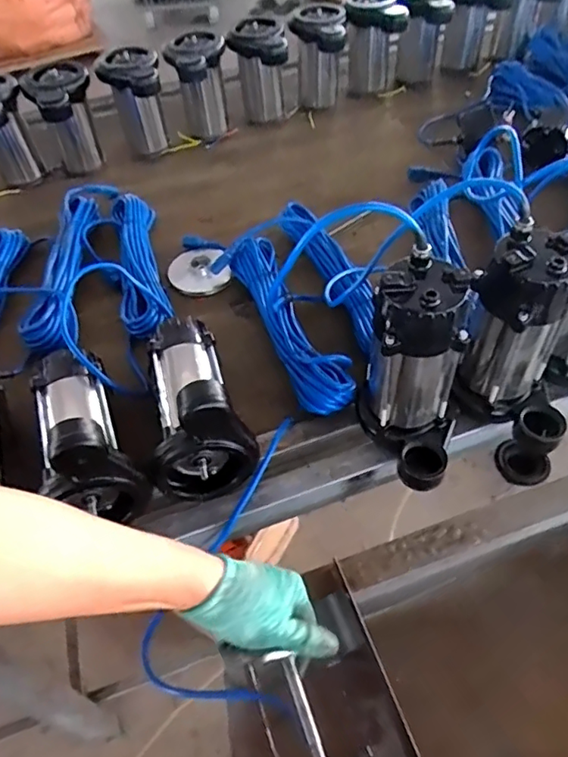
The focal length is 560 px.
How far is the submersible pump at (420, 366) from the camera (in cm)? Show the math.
Opposite edges: (436, 257), (401, 481)
Physical size ≈ 25.7 cm
Apparent size = √((436 − 401)² + (481 − 257)²) = 227 px
Distance from the camera = focal length × physical size / apparent size = 560 × 25.7 / 227 = 63.4 cm
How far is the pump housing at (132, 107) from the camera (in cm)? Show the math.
Opposite edges: (124, 47), (138, 157)
Physical size ≈ 22.5 cm
Apparent size = √((138 − 124)² + (157 − 47)²) = 111 px
Distance from the camera = focal length × physical size / apparent size = 560 × 22.5 / 111 = 113.5 cm
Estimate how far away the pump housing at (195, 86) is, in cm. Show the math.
Opposite edges: (201, 30), (205, 142)
Physical size ≈ 23.3 cm
Apparent size = √((205 − 201)² + (142 − 30)²) = 112 px
Distance from the camera = focal length × physical size / apparent size = 560 × 23.3 / 112 = 116.5 cm
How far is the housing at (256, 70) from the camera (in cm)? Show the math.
Opposite edges: (250, 17), (277, 121)
Physical size ≈ 22.8 cm
Apparent size = √((277 − 250)² + (121 − 17)²) = 107 px
Distance from the camera = focal length × physical size / apparent size = 560 × 22.8 / 107 = 119.3 cm
